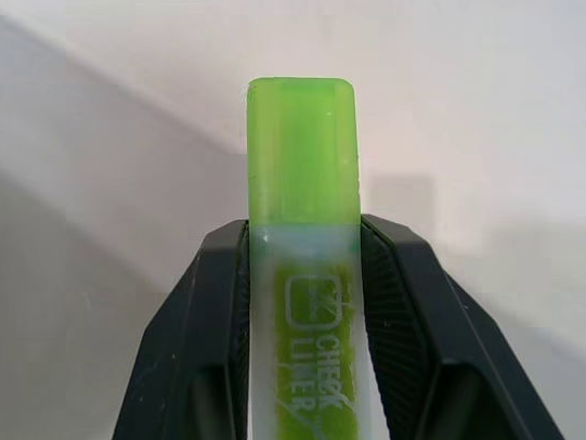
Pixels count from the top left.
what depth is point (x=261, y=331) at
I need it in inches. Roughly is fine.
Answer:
~3in
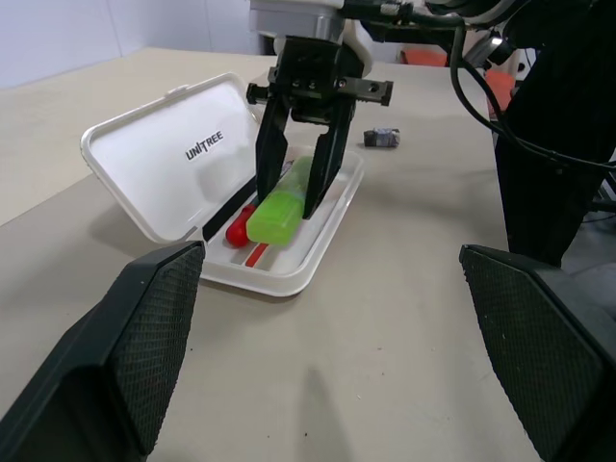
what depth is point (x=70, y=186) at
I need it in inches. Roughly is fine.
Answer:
~13in
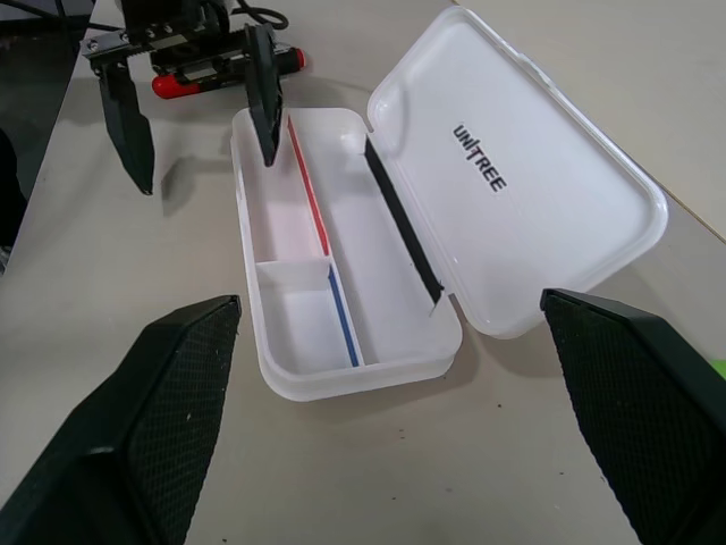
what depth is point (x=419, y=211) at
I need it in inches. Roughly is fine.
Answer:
~10in
